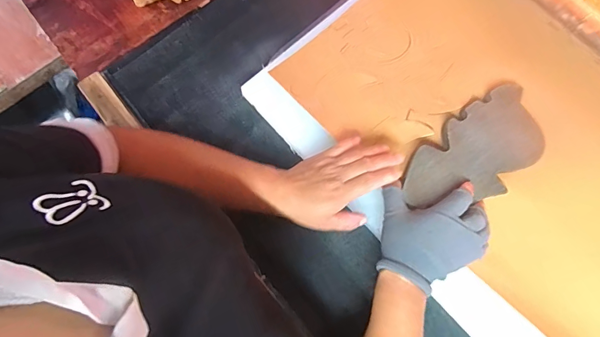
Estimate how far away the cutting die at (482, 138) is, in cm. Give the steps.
Edges: (408, 207), (531, 114)
Actual size ≈ 18.7 cm
Size in pixels = √((531 − 408)² + (207 − 114)²) = 154 px
Focal length ≈ 380 px
Distance = focal length × actual size / size in pixels = 380 × 18.7 / 154 = 46.1 cm
